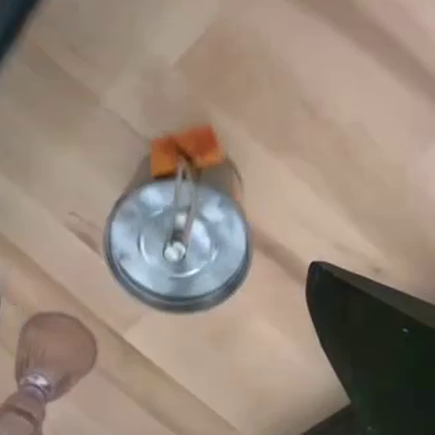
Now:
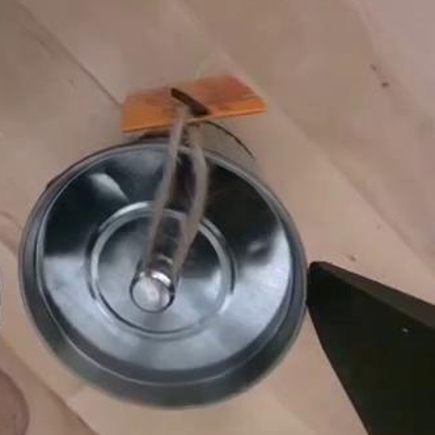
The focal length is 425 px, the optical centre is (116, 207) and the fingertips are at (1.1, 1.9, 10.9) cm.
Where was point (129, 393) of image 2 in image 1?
[169, 308]
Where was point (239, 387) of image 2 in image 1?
[223, 297]
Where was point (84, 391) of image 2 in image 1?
[139, 322]
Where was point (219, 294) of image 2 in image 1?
[209, 248]
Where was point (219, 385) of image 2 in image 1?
[214, 299]
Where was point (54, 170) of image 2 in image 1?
[108, 189]
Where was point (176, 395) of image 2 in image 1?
[192, 306]
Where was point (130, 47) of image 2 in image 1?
[147, 102]
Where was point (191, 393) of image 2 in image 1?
[200, 305]
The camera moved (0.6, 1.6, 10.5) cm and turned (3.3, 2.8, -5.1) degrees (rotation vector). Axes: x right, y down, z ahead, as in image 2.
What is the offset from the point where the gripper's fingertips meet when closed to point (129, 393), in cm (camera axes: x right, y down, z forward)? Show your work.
Match in image 1: (169, 308)
Lens distortion: small
Corrected for the turn = (169, 308) rotated by (-3.3, -2.8, 5.1) degrees = (138, 337)
Parallax in y = 337 - 393 = -56 px
Pixels from centre = 337 - 207 = 130 px
Depth = (focal length * move down - pixels from centre * move ahead) / parallax = (425 * 1.6 - 130 * 10.5) / (-56) = (680 - 1365) / (-56) = -685 / (-56) = 12.2 cm
Right of the camera = (x - centre x) * depth / focal length = (129 - 116) * 12.2 / 425 = 0.4 cm
Down from the camera = (y - centre y) * depth / focal length = (393 - 207) * 12.2 / 425 = 5.3 cm
Offset = (right, down, depth) - fingertips = (0.4, 5.3, 12.2) - (1.1, 1.9, 10.9) = (-0.7, 3.4, 1.3) cm
Between the fingers? no
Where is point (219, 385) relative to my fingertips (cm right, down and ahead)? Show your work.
Match in image 1: (214, 299)
Lens distortion: small
Corrected for the turn = (214, 299) rotated by (-3.3, -2.8, 5.1) degrees = (184, 331)
Parallax in y = 331 - 385 = -54 px
Pixels from centre = 331 - 207 = 124 px
Depth = (focal length * move down - pixels from centre * move ahead) / parallax = (425 * 1.6 - 124 * 10.5) / (-54) = (680 - 1302) / (-54) = -622 / (-54) = 11.5 cm
Right of the camera = (x - centre x) * depth / focal length = (219 - 116) * 11.5 / 425 = 2.8 cm
Down from the camera = (y - centre y) * depth / focal length = (385 - 207) * 11.5 / 425 = 4.8 cm
Offset = (right, down, depth) - fingertips = (2.8, 4.8, 11.5) - (1.1, 1.9, 10.9) = (1.7, 2.9, 0.6) cm
Between the fingers? no
